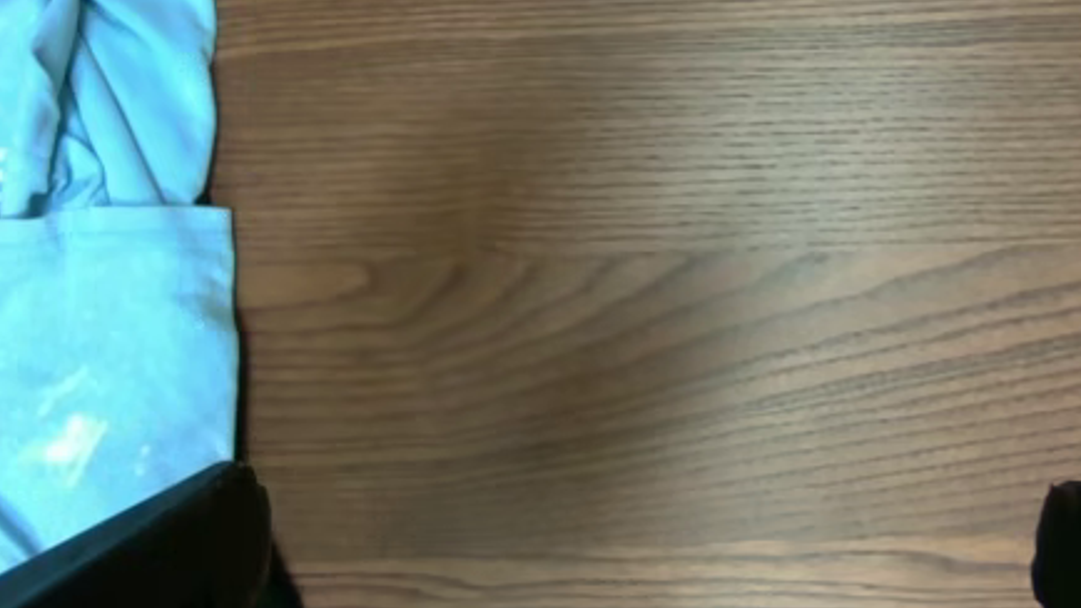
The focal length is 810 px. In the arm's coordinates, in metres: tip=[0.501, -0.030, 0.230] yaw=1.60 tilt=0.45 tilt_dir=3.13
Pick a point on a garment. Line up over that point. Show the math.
Garment: at (48, 257)
Spot straight below the gripper: (646, 303)
Offset right in the image ~ -0.222 m
Offset up in the image ~ 0.017 m
Image right, in the arm's axes = (cos(yaw), sin(yaw)) = (cos(1.60), sin(1.60)) = (-0.029, 1.000)
Image up, in the arm's axes = (-sin(yaw), cos(yaw)) = (-1.000, -0.029)
Move = offset right * image right + offset up * image up = -0.222 * (-0.029, 1.000) + 0.017 * (-1.000, -0.029) = (-0.011, -0.222) m
Target = tip + move = (0.501, -0.030) + (-0.011, -0.222) = (0.490, -0.252) m
Length of the move = sqrt((-0.011)**2 + (-0.222)**2) = 0.222 m
Lined up already (within 0.02 m)? 0.222 >= 0.02, so no
